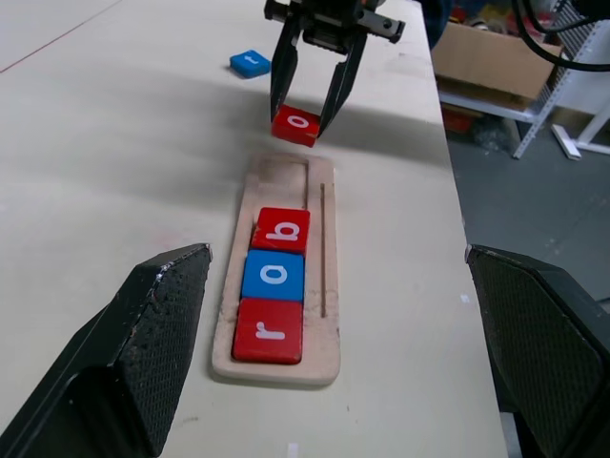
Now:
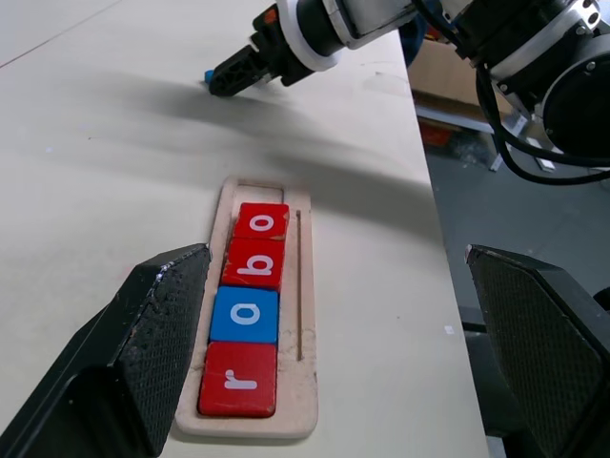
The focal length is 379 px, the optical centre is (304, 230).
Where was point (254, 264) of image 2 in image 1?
[282, 230]
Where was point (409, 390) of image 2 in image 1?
[425, 349]
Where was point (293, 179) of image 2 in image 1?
[317, 157]
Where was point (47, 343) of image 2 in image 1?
[97, 294]
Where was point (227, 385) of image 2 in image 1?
[258, 334]
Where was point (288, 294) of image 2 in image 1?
[313, 259]
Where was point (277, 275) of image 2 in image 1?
[303, 240]
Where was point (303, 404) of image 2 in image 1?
[327, 355]
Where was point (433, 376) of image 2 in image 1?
[447, 337]
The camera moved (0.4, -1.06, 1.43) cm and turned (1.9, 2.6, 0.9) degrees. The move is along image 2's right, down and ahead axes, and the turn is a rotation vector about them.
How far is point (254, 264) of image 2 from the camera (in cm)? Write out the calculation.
Match in image 1: (282, 230)
Lens distortion: small
Without the rotation = (282, 230) rotated by (-1.9, -2.6, -0.9) degrees = (265, 243)
Parallax in y = 243 - 264 = -21 px
Pixels from centre = 243 - 230 = 13 px
Depth = (focal length × move down - pixels from centre × move ahead) / parallax = (379 × (-1.06) - 13 × 1.43) / (-21) = (-401.74 - 18.59) / (-21) = -420.33 / (-21) = 20.0 cm
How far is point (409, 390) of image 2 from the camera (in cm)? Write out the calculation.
Match in image 1: (425, 349)
Lens distortion: small
Without the rotation = (425, 349) rotated by (-1.9, -2.6, -0.9) degrees = (409, 359)
Parallax in y = 359 - 390 = -31 px
Pixels from centre = 359 - 230 = 129 px
Depth = (focal length × move down - pixels from centre × move ahead) / parallax = (379 × (-1.06) - 129 × 1.43) / (-31) = (-401.74 - 184.47) / (-31) = -586.21 / (-31) = 18.9 cm
